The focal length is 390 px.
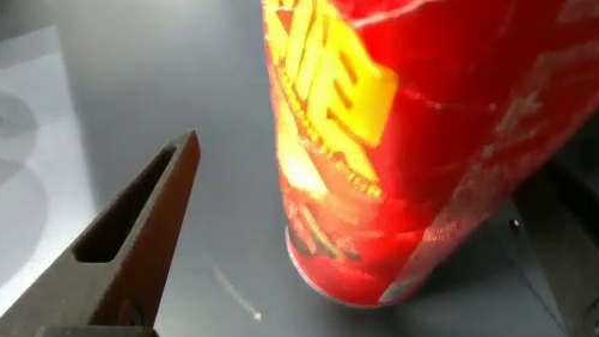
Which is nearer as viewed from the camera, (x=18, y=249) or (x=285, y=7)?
(x=285, y=7)

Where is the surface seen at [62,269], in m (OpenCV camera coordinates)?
(-0.043, 0.019, 0.075)

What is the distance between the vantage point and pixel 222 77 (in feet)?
0.785

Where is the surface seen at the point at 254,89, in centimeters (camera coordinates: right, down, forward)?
(-2.7, -4.7, 23.2)

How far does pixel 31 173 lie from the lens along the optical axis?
0.725 feet

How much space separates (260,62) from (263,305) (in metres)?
0.140

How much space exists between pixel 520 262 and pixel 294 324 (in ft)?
0.329

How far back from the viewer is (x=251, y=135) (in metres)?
0.220

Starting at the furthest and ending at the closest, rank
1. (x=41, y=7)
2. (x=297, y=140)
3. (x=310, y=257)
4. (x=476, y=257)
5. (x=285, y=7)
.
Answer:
1. (x=41, y=7)
2. (x=476, y=257)
3. (x=310, y=257)
4. (x=297, y=140)
5. (x=285, y=7)

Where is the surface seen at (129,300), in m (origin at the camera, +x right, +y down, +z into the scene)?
(-0.033, 0.026, 0.078)

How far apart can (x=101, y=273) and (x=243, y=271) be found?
0.117 metres

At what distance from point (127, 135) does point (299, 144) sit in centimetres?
17.7

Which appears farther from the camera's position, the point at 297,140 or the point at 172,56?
the point at 172,56

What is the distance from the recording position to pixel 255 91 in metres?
0.231

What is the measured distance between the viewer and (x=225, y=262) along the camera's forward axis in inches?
7.48

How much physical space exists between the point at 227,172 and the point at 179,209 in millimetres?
106

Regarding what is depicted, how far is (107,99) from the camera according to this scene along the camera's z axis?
9.51 inches

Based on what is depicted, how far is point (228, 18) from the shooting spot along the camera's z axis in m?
0.259

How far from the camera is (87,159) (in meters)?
0.224

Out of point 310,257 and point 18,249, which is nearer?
point 310,257

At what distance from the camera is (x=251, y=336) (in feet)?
0.567

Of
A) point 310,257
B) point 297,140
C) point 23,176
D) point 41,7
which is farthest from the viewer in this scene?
point 41,7

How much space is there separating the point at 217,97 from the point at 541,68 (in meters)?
0.203
